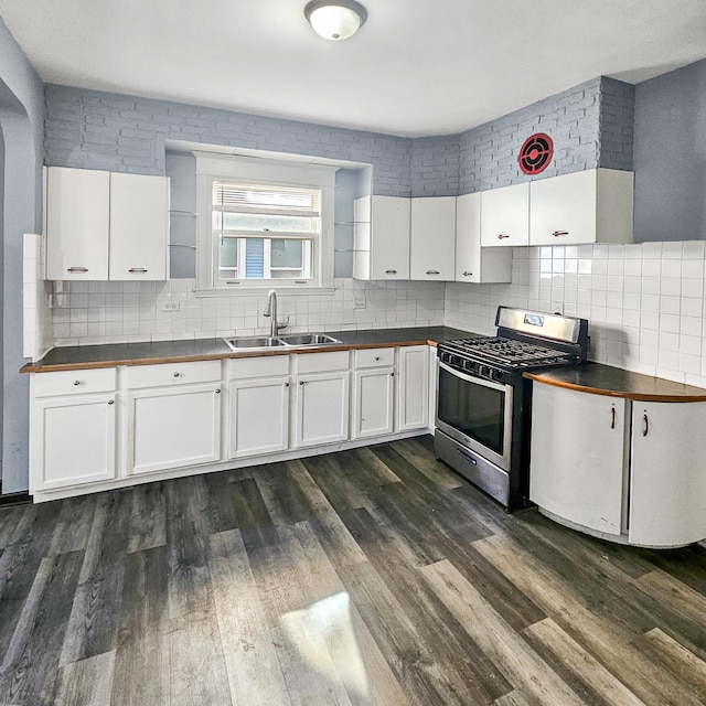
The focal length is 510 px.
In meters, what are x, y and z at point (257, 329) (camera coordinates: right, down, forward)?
(-0.79, -0.20, 4.26)

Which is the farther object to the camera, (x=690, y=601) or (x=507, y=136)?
(x=507, y=136)

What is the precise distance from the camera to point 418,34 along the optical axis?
8.26 feet

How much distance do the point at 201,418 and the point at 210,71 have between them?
85.5 inches

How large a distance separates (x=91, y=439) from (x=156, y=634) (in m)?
1.53

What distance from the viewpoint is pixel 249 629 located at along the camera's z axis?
2107 millimetres

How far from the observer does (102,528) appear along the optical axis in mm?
2879

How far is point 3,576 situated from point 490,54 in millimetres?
3584

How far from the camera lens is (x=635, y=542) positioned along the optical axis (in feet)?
8.86

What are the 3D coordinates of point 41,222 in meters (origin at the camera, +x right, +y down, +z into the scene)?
(-1.93, -0.81, 3.16)

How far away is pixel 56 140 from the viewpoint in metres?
3.34

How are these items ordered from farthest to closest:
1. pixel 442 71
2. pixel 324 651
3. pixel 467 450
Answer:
pixel 467 450 → pixel 442 71 → pixel 324 651

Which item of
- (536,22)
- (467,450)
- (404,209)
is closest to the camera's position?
(536,22)

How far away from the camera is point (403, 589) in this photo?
2396 millimetres

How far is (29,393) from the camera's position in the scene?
310cm

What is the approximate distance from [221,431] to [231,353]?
1.83 ft

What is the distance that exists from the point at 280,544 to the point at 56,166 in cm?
279

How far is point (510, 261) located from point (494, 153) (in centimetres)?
85

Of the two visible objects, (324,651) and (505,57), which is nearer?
(324,651)

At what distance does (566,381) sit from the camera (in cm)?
289

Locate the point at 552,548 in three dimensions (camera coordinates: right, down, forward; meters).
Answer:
(1.07, 1.05, 2.75)

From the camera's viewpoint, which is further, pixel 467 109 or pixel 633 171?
pixel 467 109

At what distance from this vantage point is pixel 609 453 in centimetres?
274
